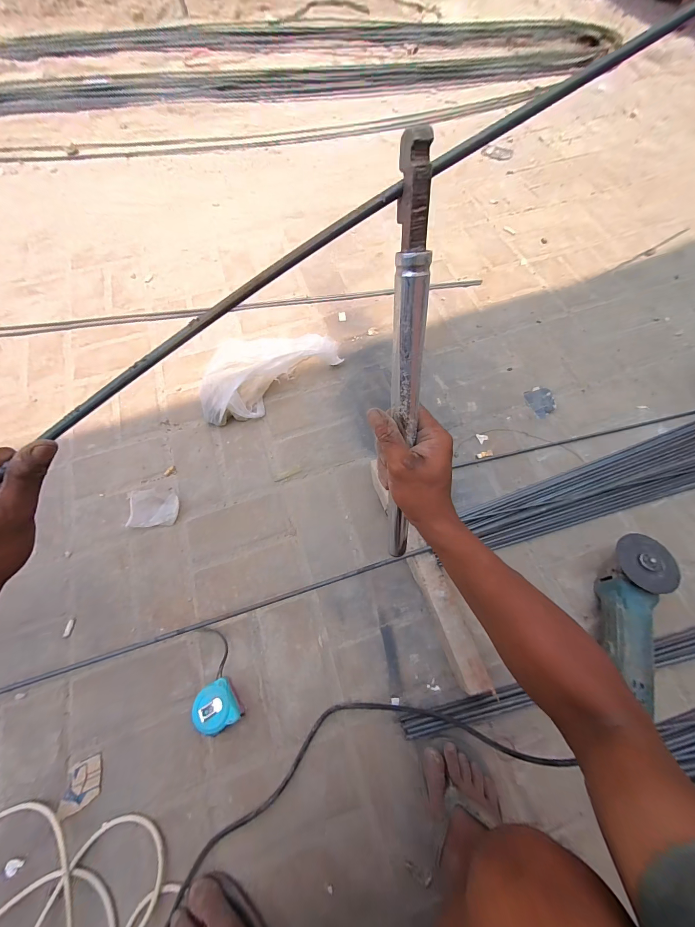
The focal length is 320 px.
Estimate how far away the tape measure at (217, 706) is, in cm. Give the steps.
Edge pixels: (191, 722), (236, 694)
True size ≈ 8.4 cm
Apparent size = √((236 − 191)² + (722 − 694)²) = 53 px
Distance from the camera = focal length × true size ÷ apparent size = 320 × 8.4 ÷ 53 = 50.7 cm
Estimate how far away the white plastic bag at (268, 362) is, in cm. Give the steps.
Edge pixels: (200, 387), (343, 360)
True size ≈ 34.2 cm
Apparent size = √((343 − 200)² + (387 − 360)²) = 146 px
Distance from the camera = focal length × true size ÷ apparent size = 320 × 34.2 ÷ 146 = 75.0 cm
